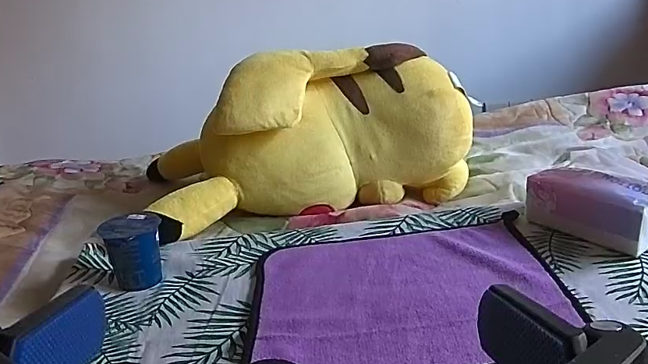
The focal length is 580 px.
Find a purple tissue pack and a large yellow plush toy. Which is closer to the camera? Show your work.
Purple tissue pack: pixel (625, 215), depth ≈ 48.9 cm
Large yellow plush toy: pixel (300, 131), depth ≈ 71.9 cm
Depths: 48.9 < 71.9
Closer: purple tissue pack
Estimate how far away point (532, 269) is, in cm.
49.2
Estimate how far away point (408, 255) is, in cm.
56.0
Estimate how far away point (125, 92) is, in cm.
171.8
